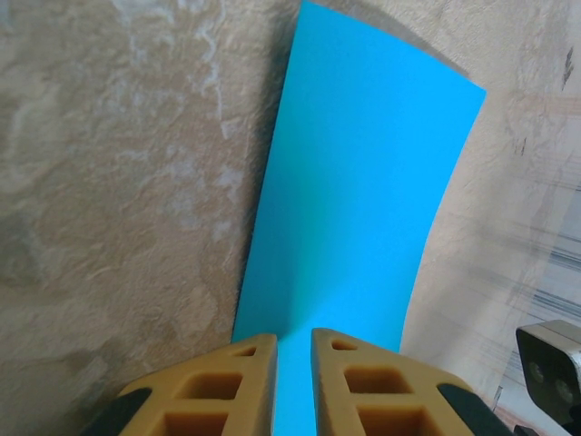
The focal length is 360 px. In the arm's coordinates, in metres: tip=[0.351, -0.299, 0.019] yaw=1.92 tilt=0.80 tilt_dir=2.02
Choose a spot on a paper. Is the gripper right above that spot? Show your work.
Paper: pixel (376, 118)
Going straight down, the gripper lands at: (283, 340)
Error right in the image ≈ 0.031 m
Error up in the image ≈ 0.056 m
Image right, in the arm's axes = (cos(yaw), sin(yaw)) = (cos(1.92), sin(1.92)) = (-0.342, 0.940)
Image up, in the arm's axes = (-sin(yaw), cos(yaw)) = (-0.940, -0.342)
Move = error right × image right + error up × image up = 0.031 × (-0.342, 0.940) + 0.056 × (-0.940, -0.342) = (-0.063, 0.010) m
Target = tip + move = (0.351, -0.299) + (-0.063, 0.010) = (0.288, -0.289) m
Distance to move = √((-0.063)² + 0.010²) = 0.064 m
Lined up (within 0.02 m)? 0.064 ≥ 0.02, so no
